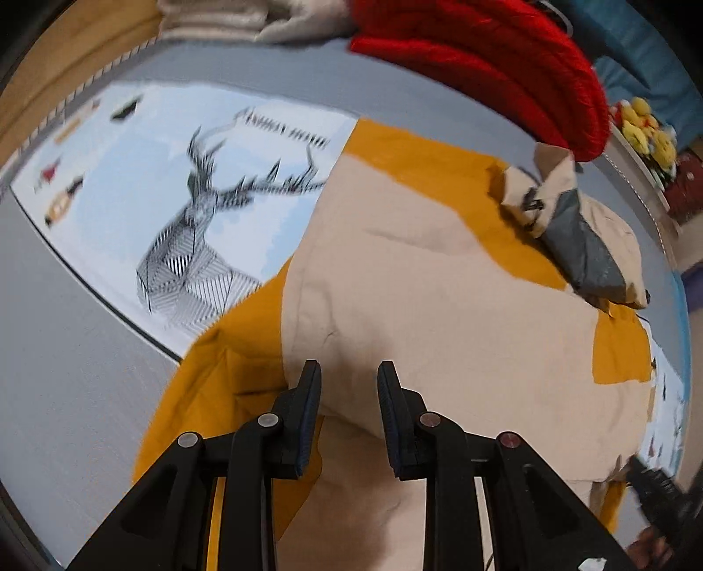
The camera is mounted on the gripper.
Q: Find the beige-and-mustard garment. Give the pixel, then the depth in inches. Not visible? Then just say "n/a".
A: <439, 280>, 7.2in
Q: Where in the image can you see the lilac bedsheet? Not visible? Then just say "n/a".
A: n/a
